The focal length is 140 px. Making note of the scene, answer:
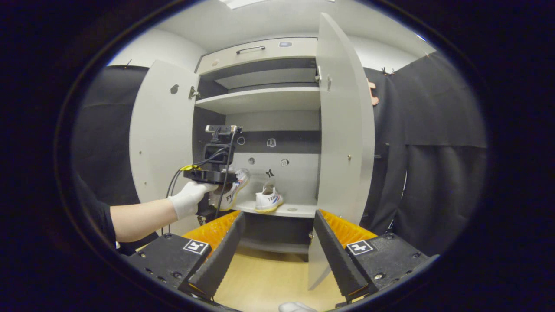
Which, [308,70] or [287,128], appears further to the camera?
[287,128]

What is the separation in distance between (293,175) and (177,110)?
0.596 metres

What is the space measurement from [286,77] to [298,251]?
0.838m

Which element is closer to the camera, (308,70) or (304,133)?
(308,70)

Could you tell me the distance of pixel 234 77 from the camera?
1.626 feet

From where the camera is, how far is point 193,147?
466 millimetres

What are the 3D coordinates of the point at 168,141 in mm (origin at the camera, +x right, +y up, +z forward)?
(-351, 64, 335)

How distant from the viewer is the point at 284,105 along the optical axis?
549 mm

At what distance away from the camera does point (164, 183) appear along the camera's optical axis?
31.8 centimetres

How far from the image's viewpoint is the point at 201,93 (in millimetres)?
450

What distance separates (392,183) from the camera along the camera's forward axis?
781 millimetres

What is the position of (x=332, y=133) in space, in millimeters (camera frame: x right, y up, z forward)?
(105, 56, 251)

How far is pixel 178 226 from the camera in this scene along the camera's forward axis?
1.123 ft

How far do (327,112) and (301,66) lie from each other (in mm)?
310

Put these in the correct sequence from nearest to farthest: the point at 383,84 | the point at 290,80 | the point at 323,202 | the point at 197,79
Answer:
the point at 323,202, the point at 197,79, the point at 290,80, the point at 383,84

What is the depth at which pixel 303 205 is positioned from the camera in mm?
518

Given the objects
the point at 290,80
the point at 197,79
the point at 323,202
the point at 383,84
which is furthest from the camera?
the point at 383,84

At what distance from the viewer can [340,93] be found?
0.579 feet

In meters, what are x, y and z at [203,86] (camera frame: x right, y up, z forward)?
(-0.319, 0.347, 0.448)

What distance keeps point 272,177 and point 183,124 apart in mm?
493

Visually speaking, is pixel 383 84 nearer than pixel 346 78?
No

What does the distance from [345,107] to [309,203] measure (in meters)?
0.486

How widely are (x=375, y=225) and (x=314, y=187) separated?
859 mm
